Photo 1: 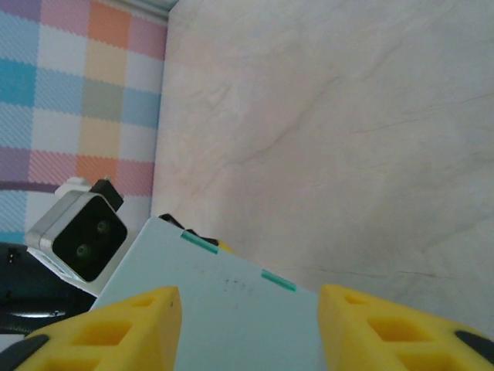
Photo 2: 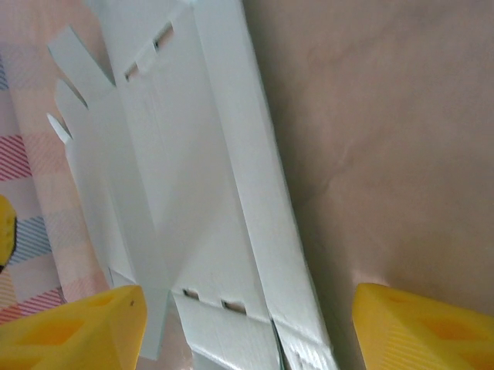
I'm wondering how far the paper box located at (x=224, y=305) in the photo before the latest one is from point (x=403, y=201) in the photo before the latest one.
approximately 16.1 centimeters

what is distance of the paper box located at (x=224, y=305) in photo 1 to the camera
approximately 13.9 centimeters

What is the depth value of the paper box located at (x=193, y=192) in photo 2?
approximately 16.9 centimeters

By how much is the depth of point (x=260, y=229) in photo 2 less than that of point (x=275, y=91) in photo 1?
23.1 centimeters

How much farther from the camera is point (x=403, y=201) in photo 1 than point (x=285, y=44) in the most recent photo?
12.2 centimeters

